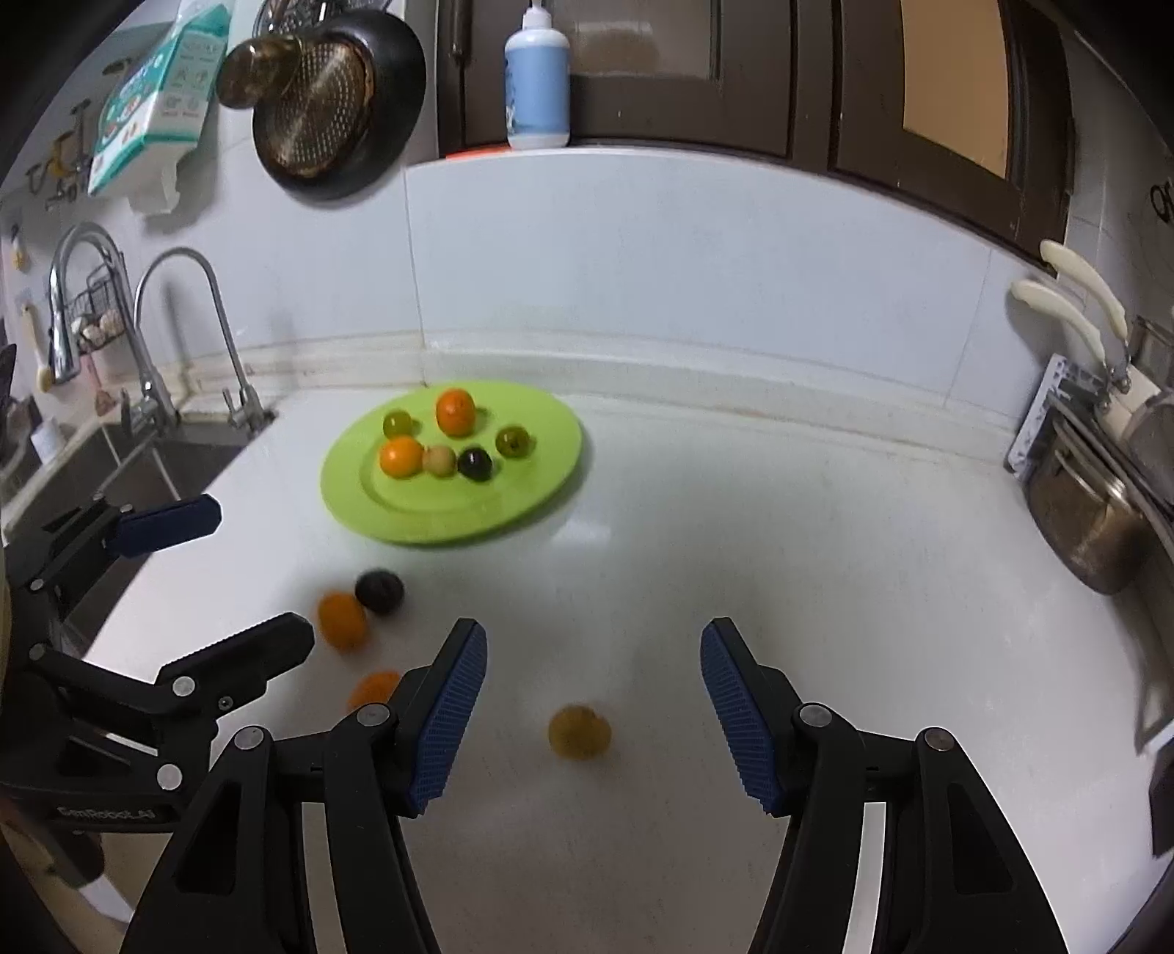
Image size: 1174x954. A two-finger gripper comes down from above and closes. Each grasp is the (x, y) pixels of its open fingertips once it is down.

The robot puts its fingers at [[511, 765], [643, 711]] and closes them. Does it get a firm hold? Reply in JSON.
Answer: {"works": true}

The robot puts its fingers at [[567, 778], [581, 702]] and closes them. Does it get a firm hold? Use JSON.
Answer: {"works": true}

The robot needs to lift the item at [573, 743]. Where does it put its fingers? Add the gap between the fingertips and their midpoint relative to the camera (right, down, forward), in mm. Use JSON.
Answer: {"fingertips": [[527, 739], [631, 736]], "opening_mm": 50, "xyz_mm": [-7, 112, 196]}

